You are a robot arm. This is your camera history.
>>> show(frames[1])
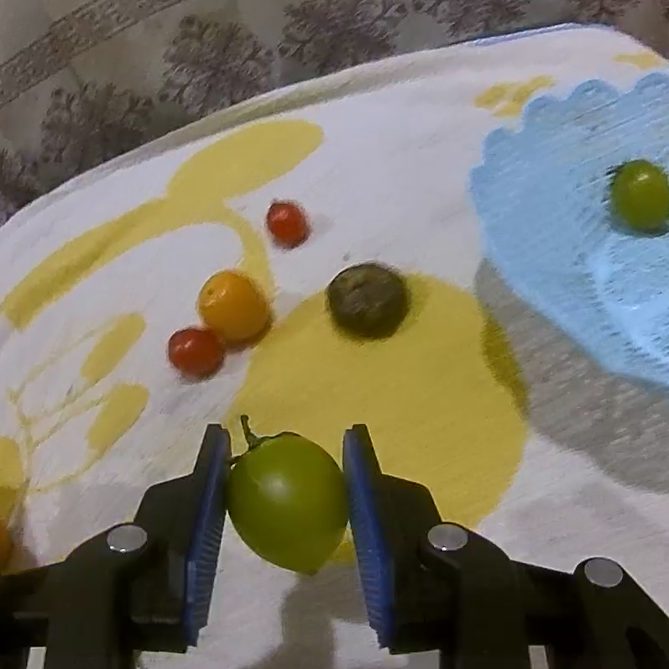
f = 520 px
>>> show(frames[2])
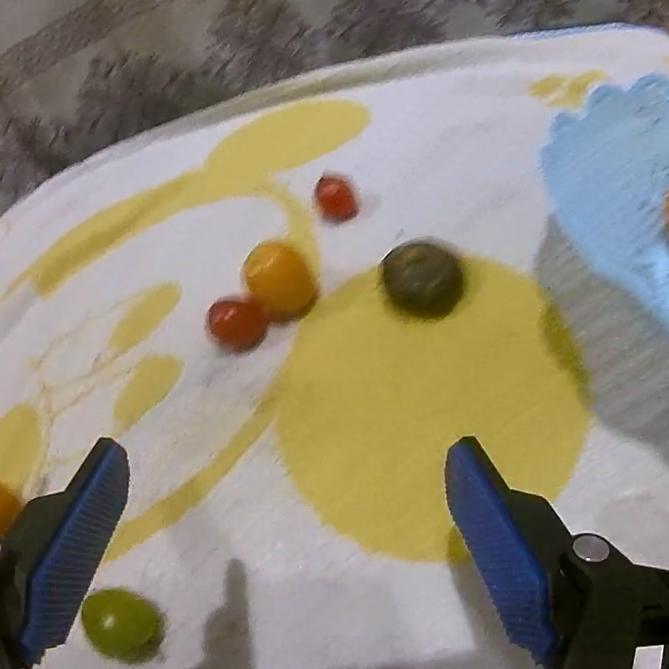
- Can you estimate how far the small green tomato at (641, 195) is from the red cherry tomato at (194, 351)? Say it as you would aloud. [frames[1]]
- Nine inches.
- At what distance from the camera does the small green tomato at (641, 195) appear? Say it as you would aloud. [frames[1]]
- Eight inches.
